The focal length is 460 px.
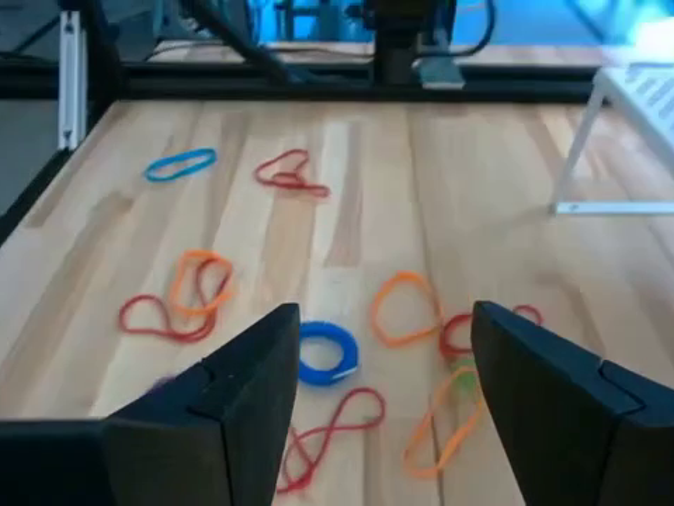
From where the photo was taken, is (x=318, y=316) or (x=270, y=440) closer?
(x=270, y=440)

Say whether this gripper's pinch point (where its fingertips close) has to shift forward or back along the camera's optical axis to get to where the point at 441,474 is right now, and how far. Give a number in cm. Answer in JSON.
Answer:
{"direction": "forward", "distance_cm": 15.9}

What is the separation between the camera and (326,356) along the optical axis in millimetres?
323

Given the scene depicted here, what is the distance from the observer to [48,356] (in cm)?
32.9

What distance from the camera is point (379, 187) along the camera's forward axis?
1.494 feet

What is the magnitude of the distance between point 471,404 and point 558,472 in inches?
9.45

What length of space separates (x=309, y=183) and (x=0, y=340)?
28.4 cm

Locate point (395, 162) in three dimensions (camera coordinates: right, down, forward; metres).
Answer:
(0.062, -0.096, 0.486)

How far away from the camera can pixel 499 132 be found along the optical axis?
1.715 ft

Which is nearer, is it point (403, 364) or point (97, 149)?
point (403, 364)

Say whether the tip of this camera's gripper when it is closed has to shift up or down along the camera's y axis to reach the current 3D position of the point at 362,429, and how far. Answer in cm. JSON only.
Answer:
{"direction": "down", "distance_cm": 9.3}

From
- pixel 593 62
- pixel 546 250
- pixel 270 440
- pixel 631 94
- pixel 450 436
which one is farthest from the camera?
pixel 593 62

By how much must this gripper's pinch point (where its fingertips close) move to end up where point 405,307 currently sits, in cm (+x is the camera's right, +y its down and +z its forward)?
(3.8, 2.3, 24.4)

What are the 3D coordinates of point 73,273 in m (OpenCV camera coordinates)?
(-0.217, 0.017, 0.384)

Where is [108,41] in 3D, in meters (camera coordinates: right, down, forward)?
(-0.272, -0.252, 0.549)

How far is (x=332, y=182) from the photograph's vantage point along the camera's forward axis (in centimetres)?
46.4

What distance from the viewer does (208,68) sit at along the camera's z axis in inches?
23.91

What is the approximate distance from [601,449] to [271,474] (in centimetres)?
5.5

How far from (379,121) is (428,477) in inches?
15.74

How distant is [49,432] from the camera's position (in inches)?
1.36

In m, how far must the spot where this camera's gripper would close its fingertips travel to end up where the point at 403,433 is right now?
0.20

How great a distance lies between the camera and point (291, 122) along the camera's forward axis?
1.785 feet

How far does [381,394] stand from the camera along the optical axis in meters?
0.30

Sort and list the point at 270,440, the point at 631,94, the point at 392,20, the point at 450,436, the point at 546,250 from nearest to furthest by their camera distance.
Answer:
the point at 270,440
the point at 450,436
the point at 631,94
the point at 546,250
the point at 392,20

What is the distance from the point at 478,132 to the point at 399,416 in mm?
358

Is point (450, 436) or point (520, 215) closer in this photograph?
point (450, 436)

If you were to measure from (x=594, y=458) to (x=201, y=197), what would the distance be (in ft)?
1.41
